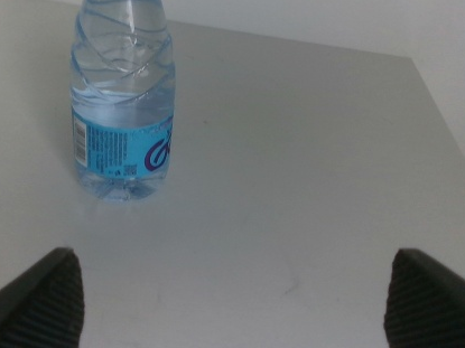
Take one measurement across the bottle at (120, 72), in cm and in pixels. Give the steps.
True size ~ 6.3 cm
Edge pixels: (72, 72), (174, 72)
Apparent size = 174 - 72 = 102 px
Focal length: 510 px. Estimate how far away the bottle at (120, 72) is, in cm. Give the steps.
Distance = focal length * true size / apparent size = 510 * 6.3 / 102 = 31.5 cm
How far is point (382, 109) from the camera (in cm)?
52.6
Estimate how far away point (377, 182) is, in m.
0.413
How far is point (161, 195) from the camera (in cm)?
36.1
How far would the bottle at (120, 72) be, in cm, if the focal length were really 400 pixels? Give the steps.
Distance = focal length * true size / apparent size = 400 * 6.3 / 102 = 24.7 cm
